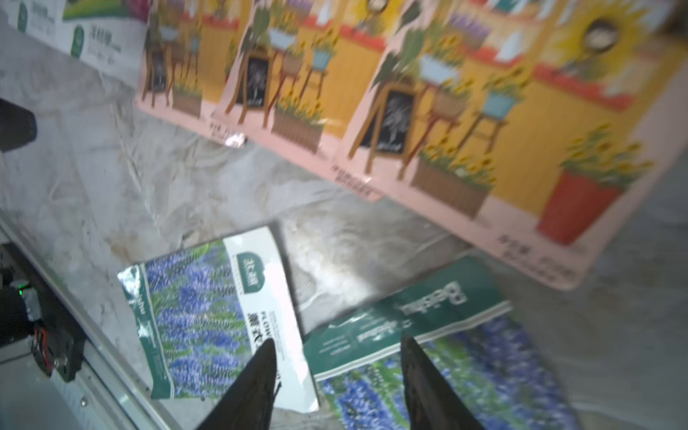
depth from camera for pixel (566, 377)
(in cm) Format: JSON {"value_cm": 9.9}
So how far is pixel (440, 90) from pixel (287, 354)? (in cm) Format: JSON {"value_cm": 16.3}
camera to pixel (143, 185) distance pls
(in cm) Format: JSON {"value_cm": 20.0}
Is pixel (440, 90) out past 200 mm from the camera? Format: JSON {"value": false}
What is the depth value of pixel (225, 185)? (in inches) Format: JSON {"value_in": 6.5}
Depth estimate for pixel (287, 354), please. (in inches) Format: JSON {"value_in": 6.1}
